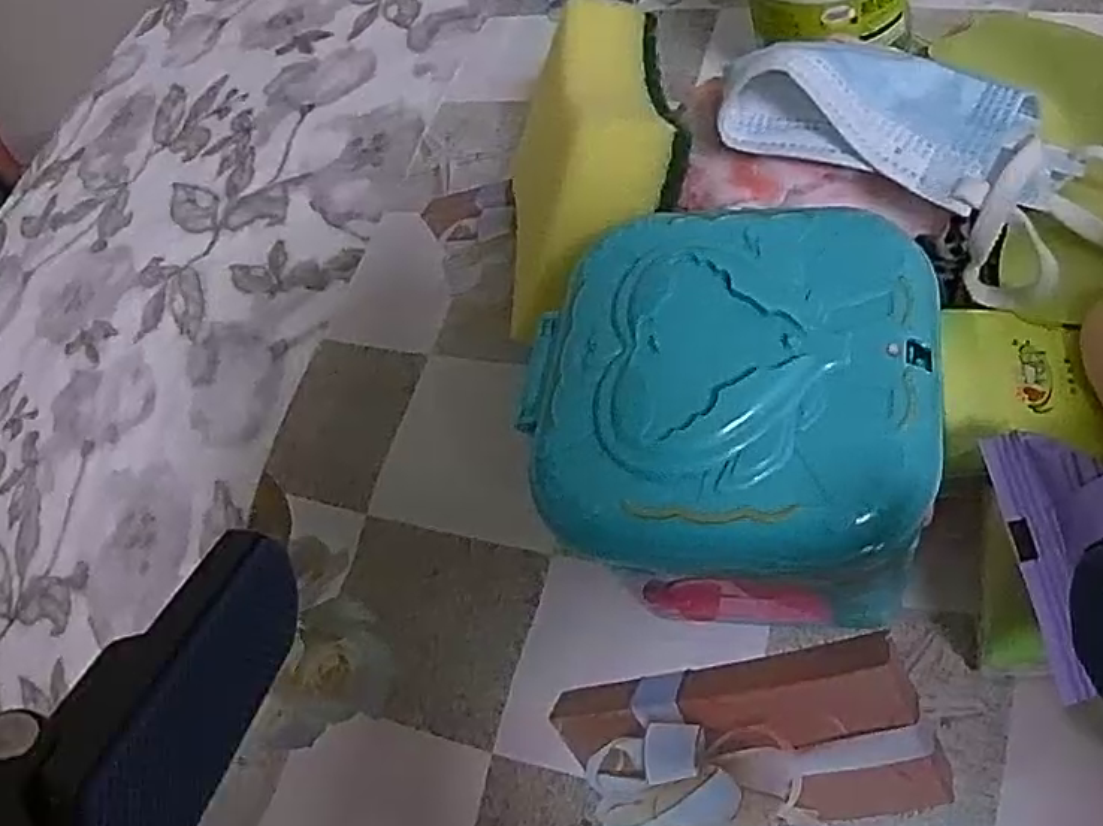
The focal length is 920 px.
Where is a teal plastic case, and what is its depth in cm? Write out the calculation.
Pixel: (736, 380)
Opposite edges: (523, 395), (940, 395)
Size in the image = 940 − 523 = 417 px
Actual size ≈ 8.6 cm
Distance from the camera = focal length × actual size / size in the image = 920 × 8.6 / 417 = 19.0 cm
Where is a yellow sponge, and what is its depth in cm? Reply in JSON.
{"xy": [594, 157], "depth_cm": 22.2}
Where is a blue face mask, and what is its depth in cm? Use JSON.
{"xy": [934, 130], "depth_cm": 22.1}
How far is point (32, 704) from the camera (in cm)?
25.3
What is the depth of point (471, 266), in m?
0.33
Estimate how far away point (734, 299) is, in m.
0.19
